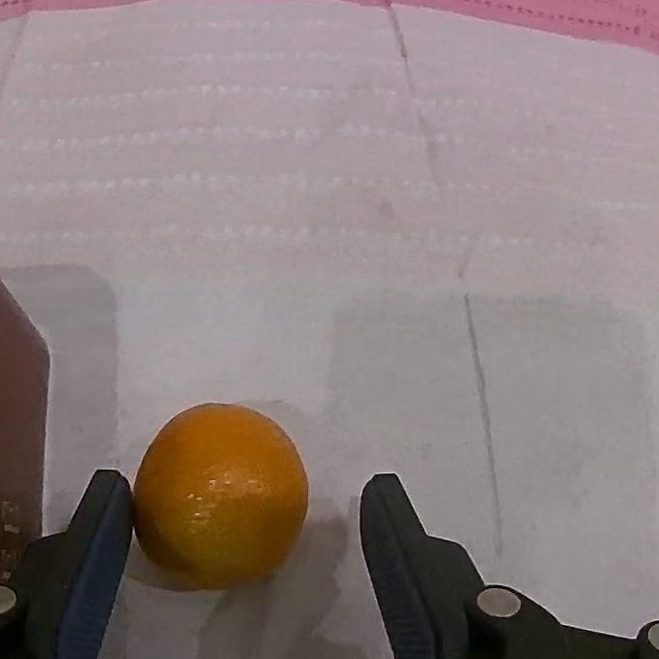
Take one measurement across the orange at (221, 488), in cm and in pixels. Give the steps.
True size ≈ 3.8 cm
Edges: (221, 403), (221, 587)
Size in the image = 587 - 403 = 184 px
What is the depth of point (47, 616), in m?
0.07
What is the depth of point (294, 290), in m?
0.16
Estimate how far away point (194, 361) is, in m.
0.15
